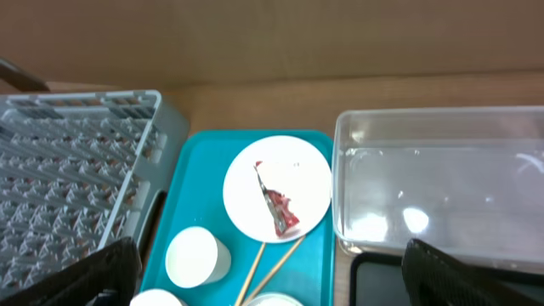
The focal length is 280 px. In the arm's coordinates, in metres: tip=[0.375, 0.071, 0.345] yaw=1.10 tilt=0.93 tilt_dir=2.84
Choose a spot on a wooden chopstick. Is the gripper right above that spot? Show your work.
Wooden chopstick: pixel (261, 250)
Where the gripper would land: (322, 287)
Gap right in the picture ≈ -0.091 m
Gap up in the picture ≈ 0.053 m
Picture right, in the arm's axes = (cos(yaw), sin(yaw)) = (cos(1.10), sin(1.10)) = (0.454, 0.891)
Picture up, in the arm's axes = (-sin(yaw), cos(yaw)) = (-0.891, 0.454)
Move = gap right * picture right + gap up * picture up = -0.091 * (0.454, 0.891) + 0.053 * (-0.891, 0.454) = (-0.089, -0.057) m
Goal = tip + move = (0.375, 0.071) + (-0.089, -0.057) = (0.286, 0.014) m
Length of the move = sqrt((-0.089)^2 + (-0.057)^2) = 0.106 m
Lined up (within 0.02 m)? 0.106 >= 0.02, so no
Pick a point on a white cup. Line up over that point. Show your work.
White cup: pixel (197, 262)
Where the gripper would land: (322, 287)
Gap right in the picture ≈ -0.160 m
Gap up in the picture ≈ 0.028 m
Picture right, in the arm's axes = (cos(yaw), sin(yaw)) = (cos(1.10), sin(1.10)) = (0.454, 0.891)
Picture up, in the arm's axes = (-sin(yaw), cos(yaw)) = (-0.891, 0.454)
Move = gap right * picture right + gap up * picture up = -0.160 * (0.454, 0.891) + 0.028 * (-0.891, 0.454) = (-0.098, -0.130) m
Goal = tip + move = (0.375, 0.071) + (-0.098, -0.130) = (0.277, -0.059) m
Length of the move = sqrt((-0.098)^2 + (-0.130)^2) = 0.163 m
Already lined up (within 0.02 m)? 0.163 >= 0.02, so no
